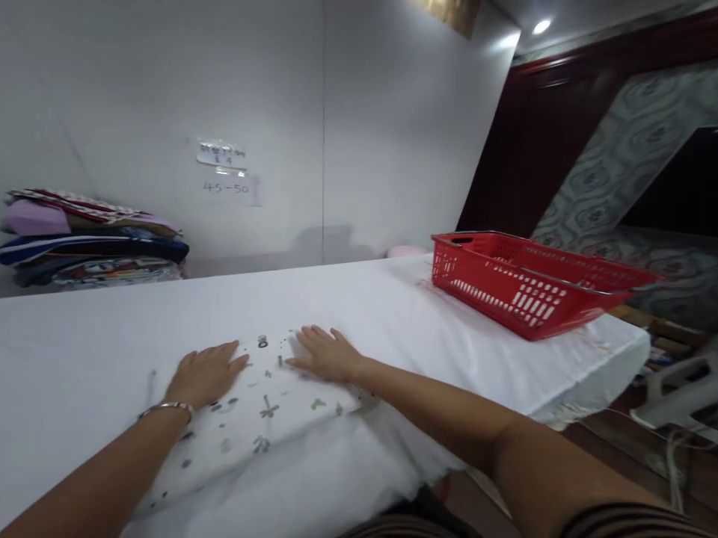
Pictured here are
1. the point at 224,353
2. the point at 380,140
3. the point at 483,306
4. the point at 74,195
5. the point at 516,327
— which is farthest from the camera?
the point at 380,140

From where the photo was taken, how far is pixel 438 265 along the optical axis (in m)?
0.829

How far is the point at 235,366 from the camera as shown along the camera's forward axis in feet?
1.337

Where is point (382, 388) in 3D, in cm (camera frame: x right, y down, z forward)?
(3.3, 22.8, 33.3)

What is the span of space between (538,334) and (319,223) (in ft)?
4.331

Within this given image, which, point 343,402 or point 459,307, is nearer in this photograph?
point 343,402

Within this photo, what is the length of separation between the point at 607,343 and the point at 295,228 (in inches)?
56.65

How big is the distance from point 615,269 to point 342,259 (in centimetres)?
144.5

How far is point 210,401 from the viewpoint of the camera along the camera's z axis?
0.351m

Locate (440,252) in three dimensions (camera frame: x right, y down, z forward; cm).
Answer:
(27.9, -7.7, 80.6)

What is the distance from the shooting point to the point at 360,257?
187.5cm

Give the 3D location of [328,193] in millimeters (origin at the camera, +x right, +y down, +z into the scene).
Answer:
(-194, -628, 1452)

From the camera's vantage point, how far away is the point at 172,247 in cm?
87.7

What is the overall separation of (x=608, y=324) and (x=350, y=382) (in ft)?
2.789

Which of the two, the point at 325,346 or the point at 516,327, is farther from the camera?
the point at 516,327

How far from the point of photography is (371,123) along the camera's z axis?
1.361 meters

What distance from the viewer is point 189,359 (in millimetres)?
411

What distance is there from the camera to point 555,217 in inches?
81.45

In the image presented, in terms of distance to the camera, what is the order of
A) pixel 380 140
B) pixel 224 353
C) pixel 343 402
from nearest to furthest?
pixel 343 402
pixel 224 353
pixel 380 140

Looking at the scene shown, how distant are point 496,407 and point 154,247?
1.151 m

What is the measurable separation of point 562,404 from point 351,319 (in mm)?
941

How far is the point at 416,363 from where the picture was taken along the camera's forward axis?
486mm

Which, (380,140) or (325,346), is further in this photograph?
(380,140)
